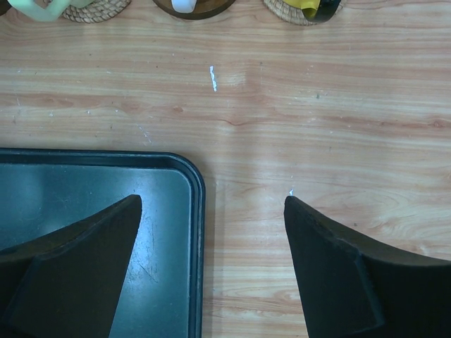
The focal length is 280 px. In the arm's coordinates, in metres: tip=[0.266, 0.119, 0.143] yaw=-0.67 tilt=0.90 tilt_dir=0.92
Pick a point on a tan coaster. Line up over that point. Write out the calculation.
Tan coaster: at (290, 14)
Where the gripper would land: (219, 190)
Gap right in the image ~ 0.072 m
Gap up in the image ~ 0.175 m
Image right, in the arm's axes = (cos(yaw), sin(yaw)) = (cos(-0.67), sin(-0.67)) = (0.784, -0.621)
Image up, in the arm's axes = (-sin(yaw), cos(yaw)) = (0.621, 0.784)
Move = gap right * image right + gap up * image up = 0.072 * (0.784, -0.621) + 0.175 * (0.621, 0.784) = (0.165, 0.092) m
Goal = tip + move = (0.266, 0.119) + (0.165, 0.092) = (0.431, 0.211) m
Distance to move = sqrt(0.165**2 + 0.092**2) = 0.189 m
Lined up before the move (within 0.02 m)? 0.189 >= 0.02, so no
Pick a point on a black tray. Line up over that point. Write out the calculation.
Black tray: at (51, 188)
Where the gripper would land: (219, 190)
Gap right in the image ~ -0.173 m
Gap up in the image ~ 0.001 m
Image right, in the arm's axes = (cos(yaw), sin(yaw)) = (cos(-0.67), sin(-0.67)) = (0.784, -0.621)
Image up, in the arm's axes = (-sin(yaw), cos(yaw)) = (0.621, 0.784)
Move = gap right * image right + gap up * image up = -0.173 * (0.784, -0.621) + 0.001 * (0.621, 0.784) = (-0.135, 0.108) m
Goal = tip + move = (0.266, 0.119) + (-0.135, 0.108) = (0.131, 0.227) m
Distance to move = sqrt((-0.135)**2 + 0.108**2) = 0.173 m
Lined up before the move (within 0.02 m)? 0.173 >= 0.02, so no
